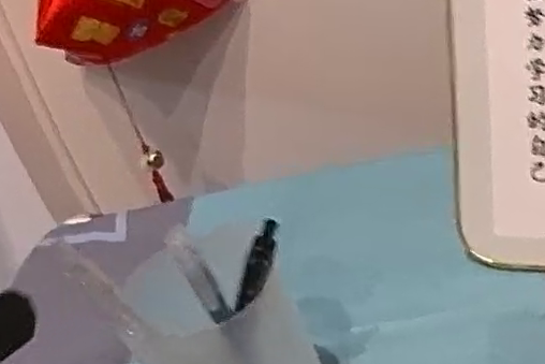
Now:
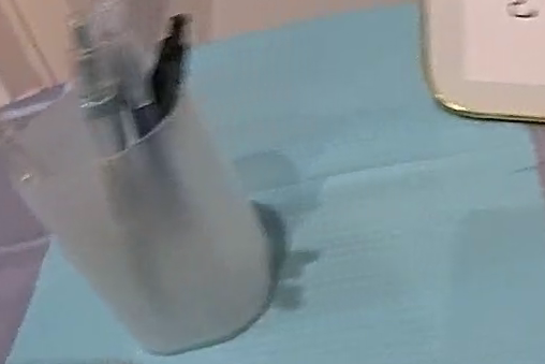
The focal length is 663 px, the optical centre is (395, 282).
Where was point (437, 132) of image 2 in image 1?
[470, 282]
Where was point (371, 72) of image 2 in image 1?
[407, 221]
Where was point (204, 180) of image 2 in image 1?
[287, 340]
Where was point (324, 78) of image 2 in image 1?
[365, 226]
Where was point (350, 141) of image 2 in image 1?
[393, 288]
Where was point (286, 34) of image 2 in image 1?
[326, 179]
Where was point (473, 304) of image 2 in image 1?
out of view
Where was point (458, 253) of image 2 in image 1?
out of view
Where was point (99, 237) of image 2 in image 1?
out of view
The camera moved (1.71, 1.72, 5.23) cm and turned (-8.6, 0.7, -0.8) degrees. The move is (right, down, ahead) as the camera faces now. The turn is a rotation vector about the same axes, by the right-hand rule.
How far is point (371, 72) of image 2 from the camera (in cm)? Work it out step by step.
In image 1: (407, 221)
Lens distortion: too large to triangulate
Depth by eye ≈ 36.3 cm
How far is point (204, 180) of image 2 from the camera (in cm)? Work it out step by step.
In image 1: (287, 340)
Lens distortion: too large to triangulate
Depth by eye ≈ 21.6 cm
